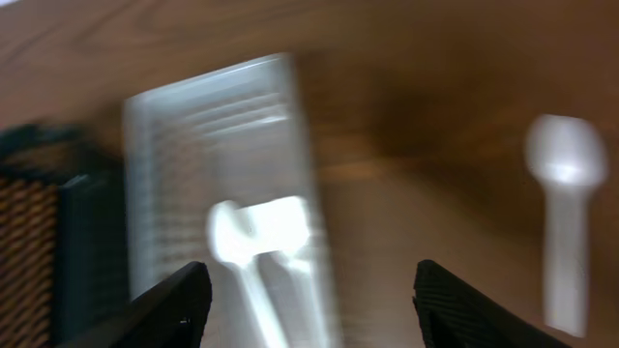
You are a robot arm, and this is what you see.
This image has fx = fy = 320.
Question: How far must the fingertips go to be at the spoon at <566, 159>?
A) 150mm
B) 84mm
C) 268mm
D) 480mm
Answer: C)

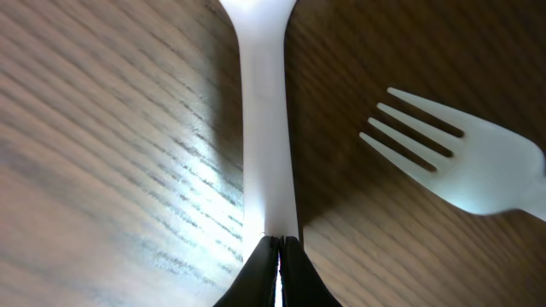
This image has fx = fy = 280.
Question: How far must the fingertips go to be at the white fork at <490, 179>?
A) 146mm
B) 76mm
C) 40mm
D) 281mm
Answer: B)

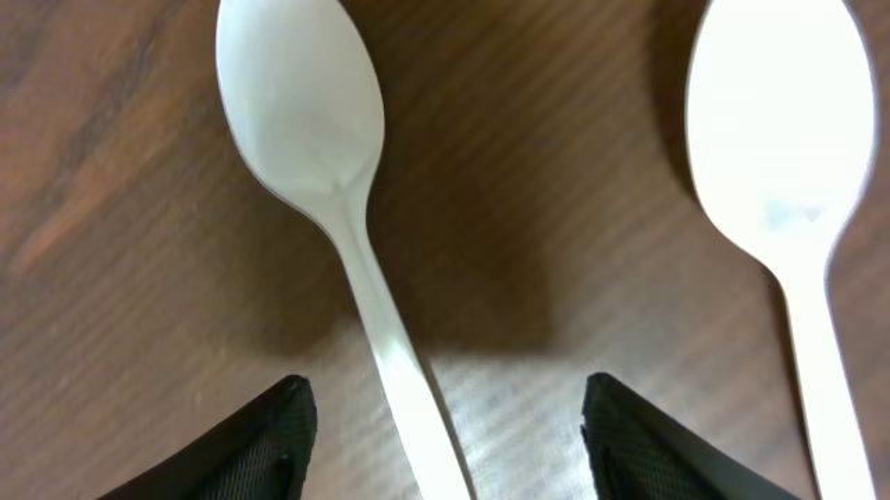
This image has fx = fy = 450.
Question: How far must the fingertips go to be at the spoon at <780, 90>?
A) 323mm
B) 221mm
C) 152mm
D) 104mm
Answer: D)

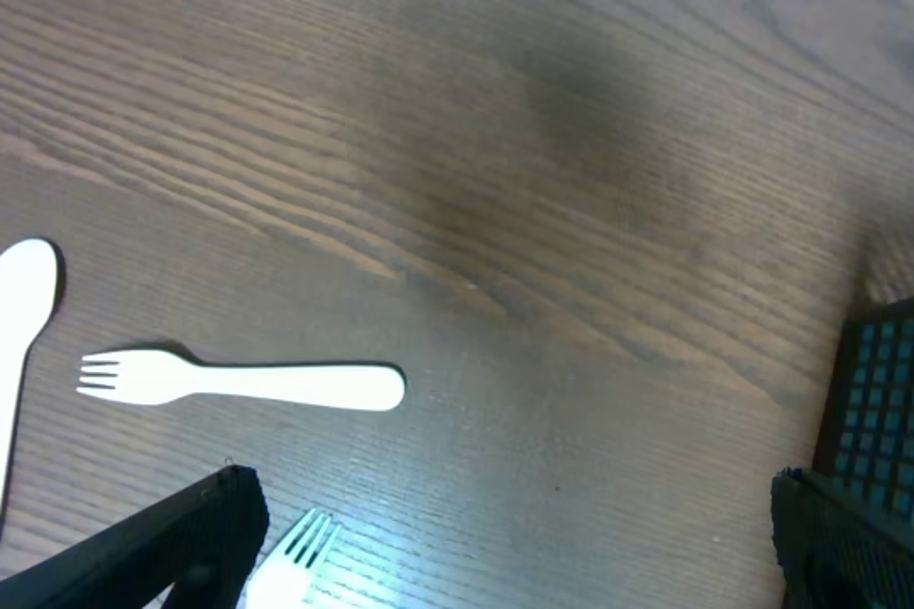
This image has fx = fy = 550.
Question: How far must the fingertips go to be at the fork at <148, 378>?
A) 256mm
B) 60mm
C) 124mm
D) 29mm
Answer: A)

